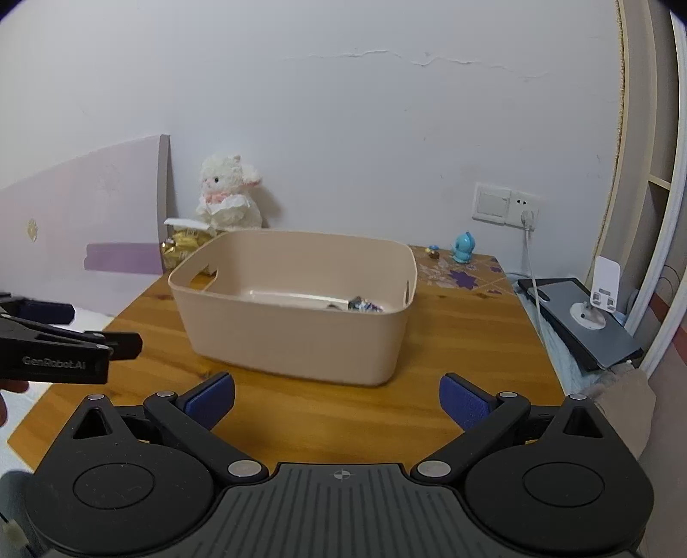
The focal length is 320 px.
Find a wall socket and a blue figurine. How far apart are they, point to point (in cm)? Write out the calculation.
Wall socket: pixel (507, 204), depth ≈ 66.8 cm
Blue figurine: pixel (464, 253), depth ≈ 67.5 cm
Gap in the image plane ≈ 17.5 cm
Depth gap = 67.5 − 66.8 = 0.7 cm
Straight-line distance = √(gap in the image plane² + depth gap²) = √(17.5² + 0.7²) = 17.5 cm
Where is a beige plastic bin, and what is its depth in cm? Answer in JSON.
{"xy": [296, 339], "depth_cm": 33.1}
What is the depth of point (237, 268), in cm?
51.7
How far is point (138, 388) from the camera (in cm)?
35.1
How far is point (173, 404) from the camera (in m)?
0.087
